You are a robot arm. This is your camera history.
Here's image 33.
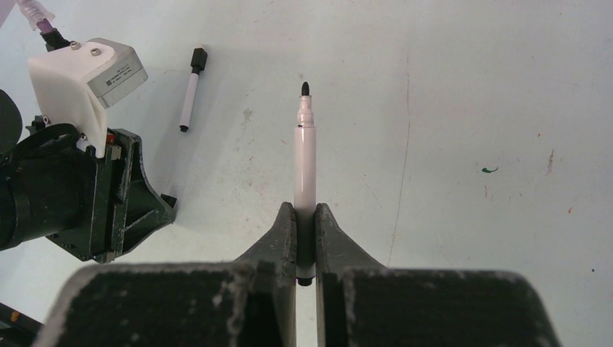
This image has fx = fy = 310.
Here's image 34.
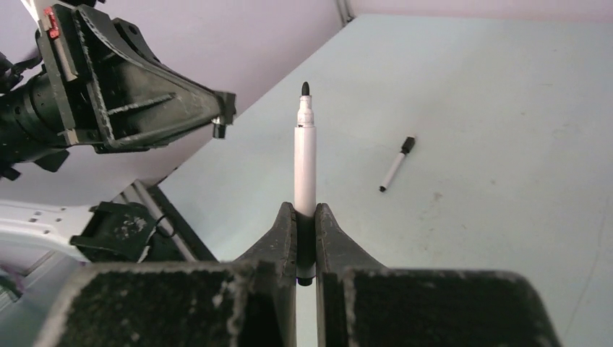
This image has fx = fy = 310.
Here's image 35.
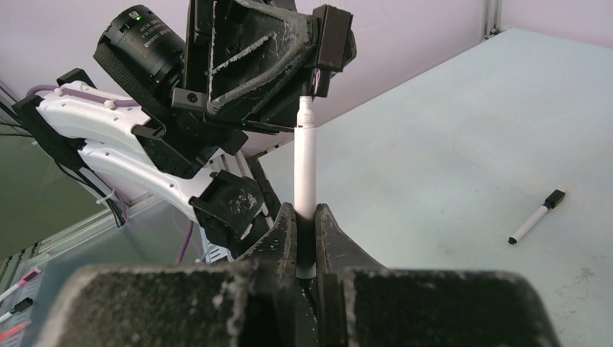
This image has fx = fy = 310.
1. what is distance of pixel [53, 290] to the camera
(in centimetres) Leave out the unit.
58.0
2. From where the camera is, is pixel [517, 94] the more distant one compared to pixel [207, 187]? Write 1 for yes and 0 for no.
1
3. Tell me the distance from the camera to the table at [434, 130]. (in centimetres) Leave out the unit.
58.4
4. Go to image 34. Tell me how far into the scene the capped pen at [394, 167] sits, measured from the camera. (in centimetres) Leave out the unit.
46.6
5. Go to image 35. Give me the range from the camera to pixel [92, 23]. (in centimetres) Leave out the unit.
51.2
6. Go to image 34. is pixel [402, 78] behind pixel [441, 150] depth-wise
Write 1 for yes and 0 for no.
1
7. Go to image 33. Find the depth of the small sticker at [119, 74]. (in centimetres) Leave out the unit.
19.7
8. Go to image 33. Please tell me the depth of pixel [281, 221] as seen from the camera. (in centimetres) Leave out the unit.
11.8
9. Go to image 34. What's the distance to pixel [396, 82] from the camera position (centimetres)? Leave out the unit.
60.8
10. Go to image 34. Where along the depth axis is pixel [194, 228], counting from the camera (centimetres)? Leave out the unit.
55.0
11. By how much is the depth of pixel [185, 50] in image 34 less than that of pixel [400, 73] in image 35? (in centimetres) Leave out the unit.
12.1
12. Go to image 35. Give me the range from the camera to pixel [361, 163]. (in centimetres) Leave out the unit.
58.0
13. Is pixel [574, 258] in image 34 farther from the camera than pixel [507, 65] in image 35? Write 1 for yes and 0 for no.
0
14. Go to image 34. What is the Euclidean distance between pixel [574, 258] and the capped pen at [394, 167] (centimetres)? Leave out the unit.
23.0
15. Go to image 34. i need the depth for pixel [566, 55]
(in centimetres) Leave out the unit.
49.7
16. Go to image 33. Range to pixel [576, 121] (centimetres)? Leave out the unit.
25.5
